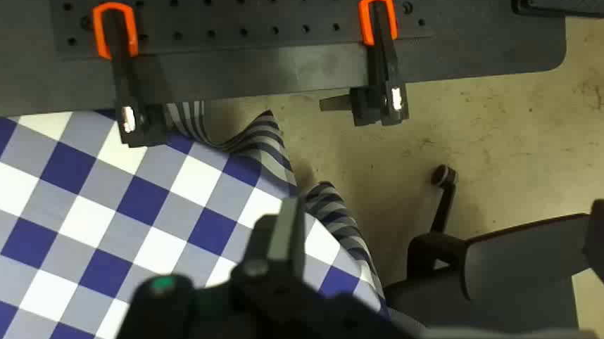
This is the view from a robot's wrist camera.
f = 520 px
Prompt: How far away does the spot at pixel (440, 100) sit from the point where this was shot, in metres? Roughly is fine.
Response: 1.46

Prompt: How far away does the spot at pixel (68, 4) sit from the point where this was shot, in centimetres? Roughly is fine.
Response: 38

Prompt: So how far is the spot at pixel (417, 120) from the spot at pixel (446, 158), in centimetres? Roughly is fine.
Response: 14

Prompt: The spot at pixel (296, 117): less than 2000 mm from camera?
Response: Yes.

